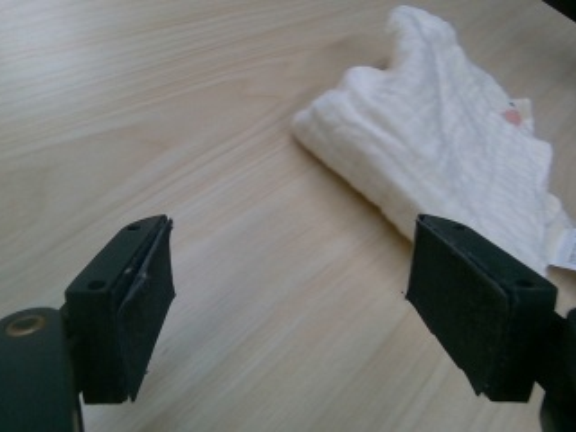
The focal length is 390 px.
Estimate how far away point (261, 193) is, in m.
0.19
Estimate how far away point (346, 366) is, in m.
0.16
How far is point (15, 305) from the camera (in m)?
0.14
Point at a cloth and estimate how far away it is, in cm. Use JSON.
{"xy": [420, 130], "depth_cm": 18.8}
